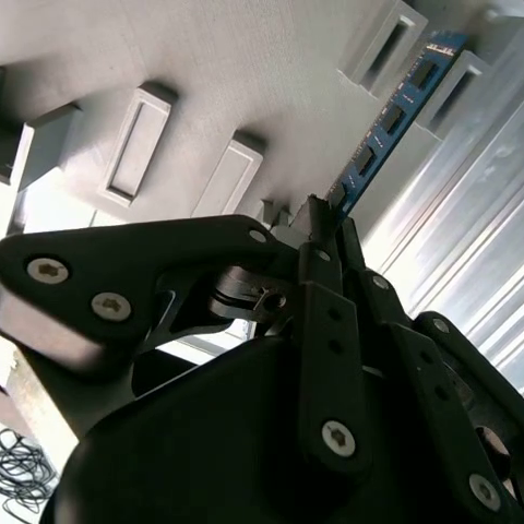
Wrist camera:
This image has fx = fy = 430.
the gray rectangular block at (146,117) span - 6.0 cm
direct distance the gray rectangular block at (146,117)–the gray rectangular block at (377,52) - 10.6 cm
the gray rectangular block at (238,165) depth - 21.1 cm
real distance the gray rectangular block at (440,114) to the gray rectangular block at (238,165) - 9.6 cm
